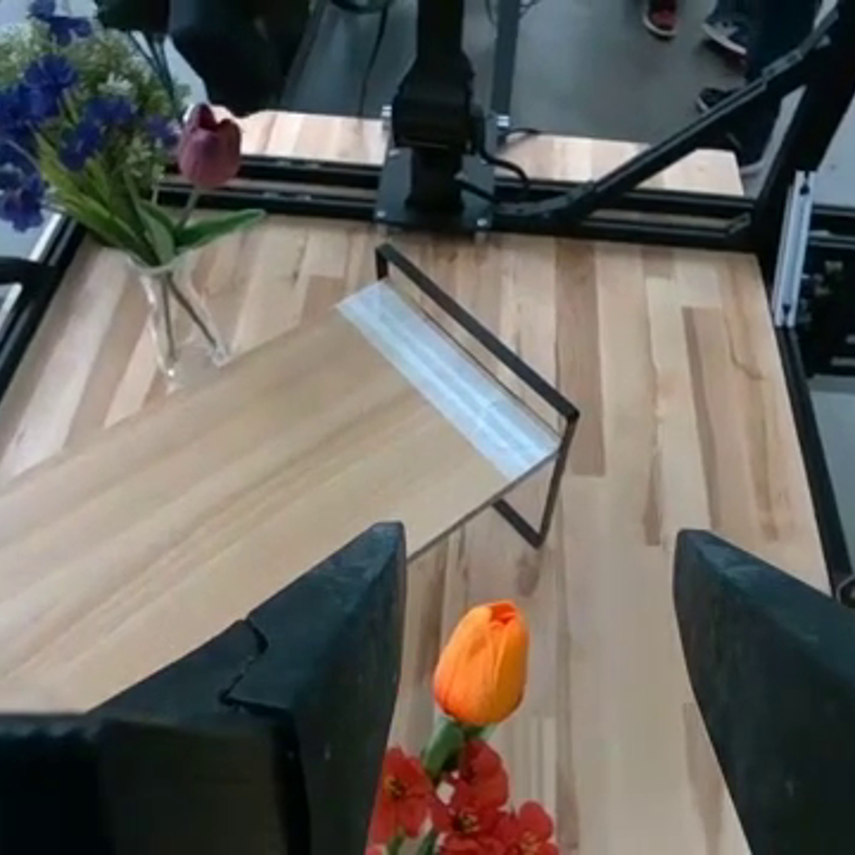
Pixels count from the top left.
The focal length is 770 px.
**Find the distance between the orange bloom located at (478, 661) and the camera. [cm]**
26.9

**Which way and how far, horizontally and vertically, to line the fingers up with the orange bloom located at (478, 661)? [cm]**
1.2 to the left, 11.1 down

